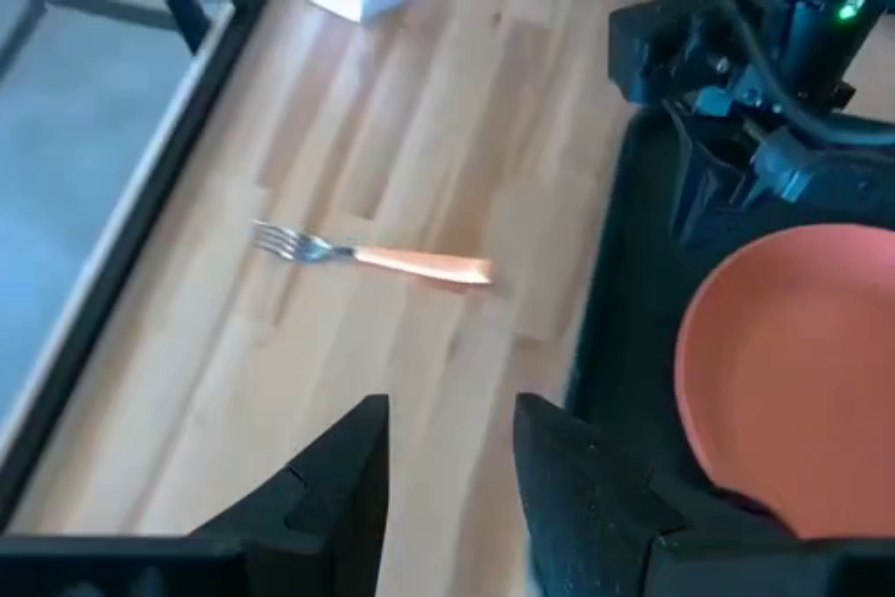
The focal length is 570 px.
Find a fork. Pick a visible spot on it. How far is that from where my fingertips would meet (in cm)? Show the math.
Where the fingertips would meet: at (459, 422), depth ≈ 11.0 cm
Fork: at (302, 248), depth ≈ 48.5 cm
Forward = object depth − fingertip depth = 48.5 − 11.0 = 37.5 cm
Right of the fingertips ≈ -9.8 cm
Down from the fingertips ≈ -8.2 cm
Straight-line distance = √(forward² + right² + down²) = √(37.5² + (-9.8)² + (-8.2)²) = 39.6 cm
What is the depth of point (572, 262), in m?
0.465
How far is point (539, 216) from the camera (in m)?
0.481
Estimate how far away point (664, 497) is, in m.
0.067
